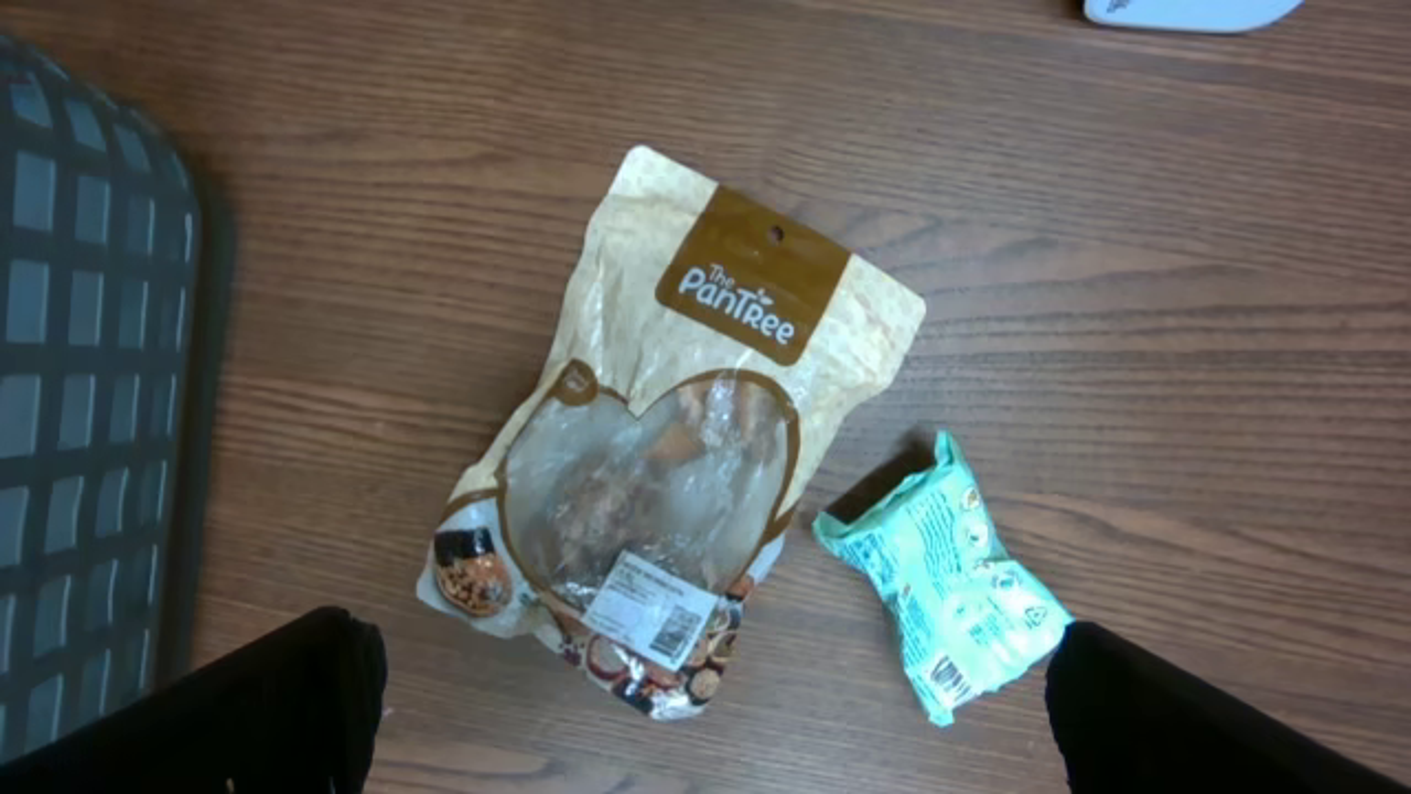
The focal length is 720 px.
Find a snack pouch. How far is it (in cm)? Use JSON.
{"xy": [737, 329], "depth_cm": 30.7}
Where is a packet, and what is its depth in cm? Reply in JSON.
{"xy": [982, 618], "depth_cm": 31.2}
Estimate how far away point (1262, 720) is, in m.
0.067
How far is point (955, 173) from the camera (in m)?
0.334
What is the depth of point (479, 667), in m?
0.346
